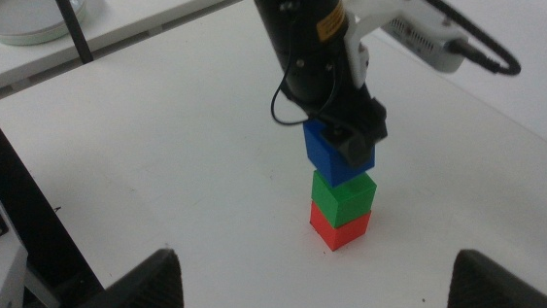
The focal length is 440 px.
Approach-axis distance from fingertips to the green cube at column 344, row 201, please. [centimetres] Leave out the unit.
31.9
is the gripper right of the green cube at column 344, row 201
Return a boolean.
false
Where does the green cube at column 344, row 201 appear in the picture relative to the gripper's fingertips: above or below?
above
